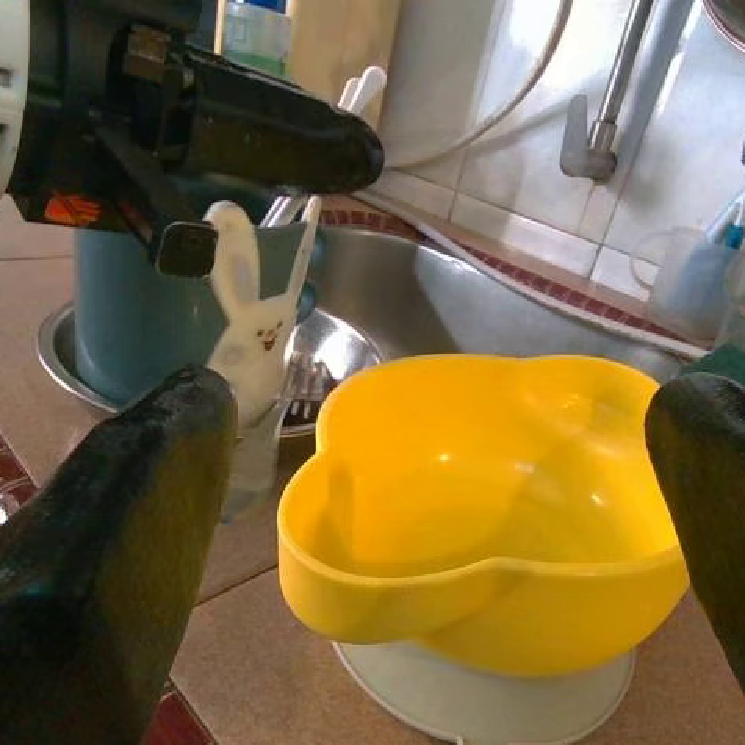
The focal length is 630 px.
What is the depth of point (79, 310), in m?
0.23
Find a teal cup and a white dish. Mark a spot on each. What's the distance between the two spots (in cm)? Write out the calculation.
Teal cup: pixel (157, 305), depth ≈ 21.5 cm
White dish: pixel (482, 701), depth ≈ 16.1 cm
Offset in the image plane ≈ 14.9 cm
Depth offset = 21.5 - 16.1 = 5.4 cm
Total distance = √(offset in the image plane² + depth offset²) = √(14.9² + 5.4²) = 15.8 cm
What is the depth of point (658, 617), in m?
0.15
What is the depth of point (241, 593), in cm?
19.4
